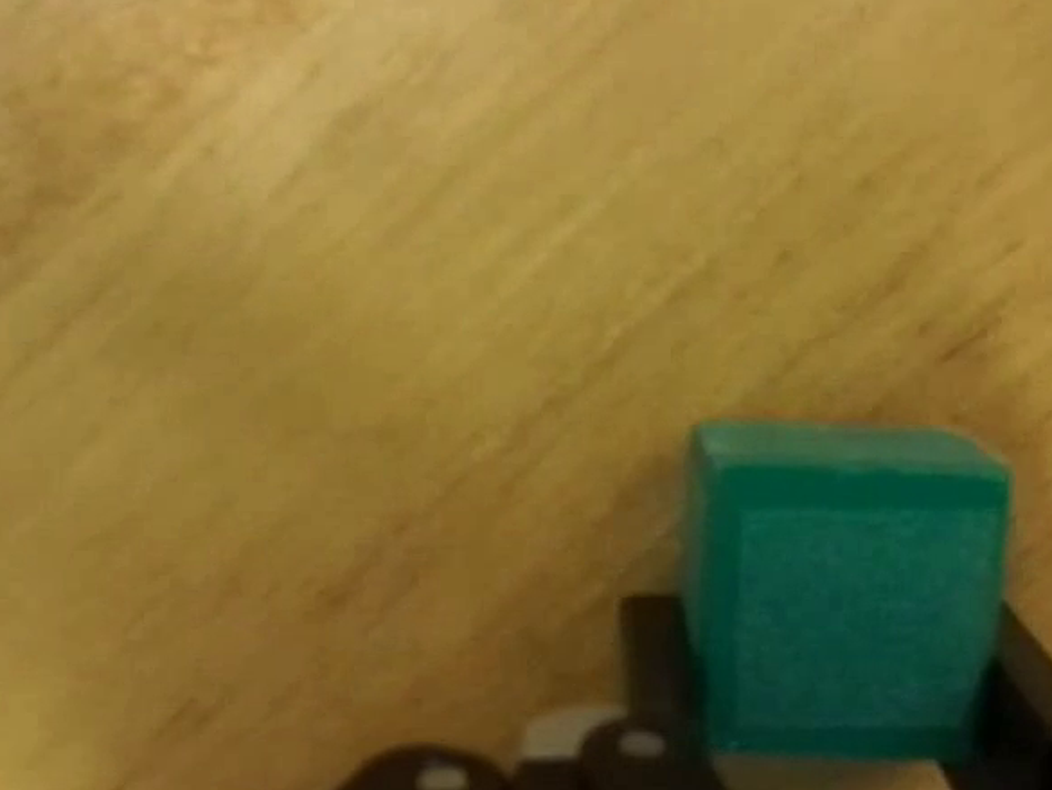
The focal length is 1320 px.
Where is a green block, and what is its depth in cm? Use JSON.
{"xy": [855, 609], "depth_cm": 14.5}
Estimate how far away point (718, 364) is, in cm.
16.3
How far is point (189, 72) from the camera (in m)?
0.148
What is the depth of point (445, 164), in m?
0.153
